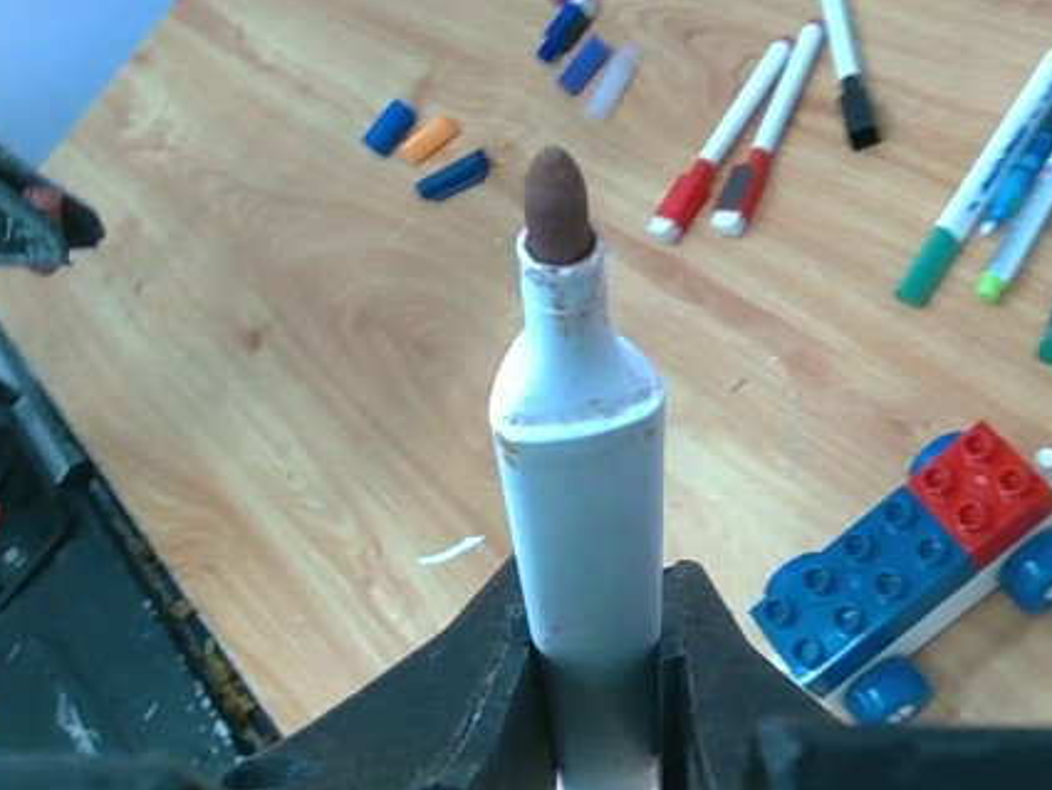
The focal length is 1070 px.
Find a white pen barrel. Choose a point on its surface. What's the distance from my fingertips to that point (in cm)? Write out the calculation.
Where the fingertips would meet: at (609, 578), depth ≈ 14.9 cm
White pen barrel: at (575, 456), depth ≈ 9.5 cm
Forward = object depth − fingertip depth = 9.5 − 14.9 = -5.4 cm
Right of the fingertips ≈ -0.1 cm
Down from the fingertips ≈ -1.7 cm
Distance = √(forward² + right² + down²) = √((-5.4)² + (-0.1)² + (-1.7)²) = 5.7 cm
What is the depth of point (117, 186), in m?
0.73
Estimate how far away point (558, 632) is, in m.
0.11
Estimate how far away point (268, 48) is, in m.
0.70
